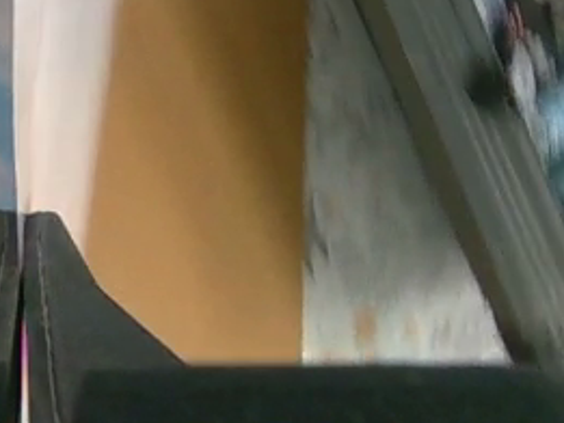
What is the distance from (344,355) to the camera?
63.8 cm

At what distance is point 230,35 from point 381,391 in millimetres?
586

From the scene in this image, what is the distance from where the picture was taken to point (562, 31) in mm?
770

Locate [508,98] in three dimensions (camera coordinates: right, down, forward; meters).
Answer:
(0.103, -0.055, 0.476)

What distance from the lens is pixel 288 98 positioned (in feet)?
2.091

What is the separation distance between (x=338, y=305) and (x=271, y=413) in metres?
0.609

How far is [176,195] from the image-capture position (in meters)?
0.559

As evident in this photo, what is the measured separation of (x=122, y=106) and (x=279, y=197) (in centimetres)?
12.8

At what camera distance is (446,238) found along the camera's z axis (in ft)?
2.383

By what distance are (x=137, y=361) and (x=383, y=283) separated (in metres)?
0.594

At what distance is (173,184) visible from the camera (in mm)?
559

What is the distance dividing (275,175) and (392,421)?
58.3 cm

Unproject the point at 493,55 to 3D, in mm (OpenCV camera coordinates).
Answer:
(96, -75, 471)

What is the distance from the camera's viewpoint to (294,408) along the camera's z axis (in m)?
0.035

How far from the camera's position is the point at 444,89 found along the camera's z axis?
477 mm

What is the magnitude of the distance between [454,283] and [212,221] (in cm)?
22.4

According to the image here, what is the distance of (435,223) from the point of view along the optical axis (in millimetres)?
722

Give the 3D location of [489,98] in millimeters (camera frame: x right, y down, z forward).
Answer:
(95, -55, 476)
